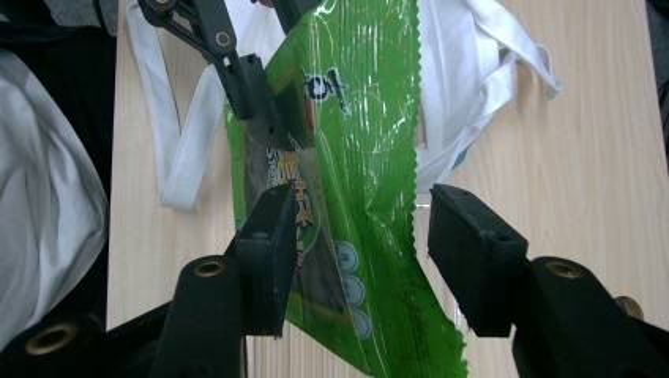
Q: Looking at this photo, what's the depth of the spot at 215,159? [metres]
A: Close to 0.32m.
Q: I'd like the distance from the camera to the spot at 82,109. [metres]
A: Its depth is about 0.37m.
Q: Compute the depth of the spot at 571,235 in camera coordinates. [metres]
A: It's about 0.37m away.
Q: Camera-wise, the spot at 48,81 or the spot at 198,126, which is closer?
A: Pretty sure it's the spot at 198,126.
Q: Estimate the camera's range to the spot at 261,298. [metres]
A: About 0.07m.
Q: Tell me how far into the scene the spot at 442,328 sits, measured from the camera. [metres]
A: The spot at 442,328 sits about 0.09m away.
